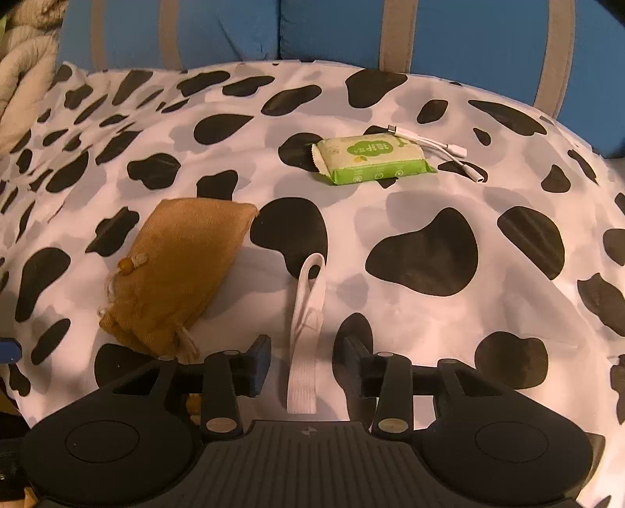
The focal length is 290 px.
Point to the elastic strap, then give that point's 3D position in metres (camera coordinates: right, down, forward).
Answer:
[307,309], at (-0.001, 0.023, 0.175)

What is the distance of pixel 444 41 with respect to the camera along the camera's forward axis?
0.842 feet

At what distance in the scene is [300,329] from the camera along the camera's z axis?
0.169 m

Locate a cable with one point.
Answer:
(449, 151)

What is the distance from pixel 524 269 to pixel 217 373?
19.6 centimetres

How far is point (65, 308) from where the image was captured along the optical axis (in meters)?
0.180

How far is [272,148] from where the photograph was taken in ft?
0.900

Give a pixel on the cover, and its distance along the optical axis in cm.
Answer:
(430, 313), 17.0 cm

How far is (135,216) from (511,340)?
1.014 feet

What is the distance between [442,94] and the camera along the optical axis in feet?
0.951

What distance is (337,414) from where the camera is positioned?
0.142m

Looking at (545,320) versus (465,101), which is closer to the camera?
(545,320)

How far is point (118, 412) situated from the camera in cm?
5.1

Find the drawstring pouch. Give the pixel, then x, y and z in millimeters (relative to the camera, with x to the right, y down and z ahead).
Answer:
(176,274), at (-92, 2, 191)

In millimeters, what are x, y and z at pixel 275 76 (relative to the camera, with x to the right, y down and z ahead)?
(-46, -275, 346)

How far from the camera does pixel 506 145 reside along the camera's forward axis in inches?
9.33

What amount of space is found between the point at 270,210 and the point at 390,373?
0.563ft

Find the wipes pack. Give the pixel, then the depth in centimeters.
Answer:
(371,158), 23.3 centimeters

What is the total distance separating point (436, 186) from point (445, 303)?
110 millimetres

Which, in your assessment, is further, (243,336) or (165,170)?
(165,170)

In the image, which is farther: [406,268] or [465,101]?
[465,101]

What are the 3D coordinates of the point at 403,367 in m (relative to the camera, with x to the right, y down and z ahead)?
(0.030, 0.030, 0.086)
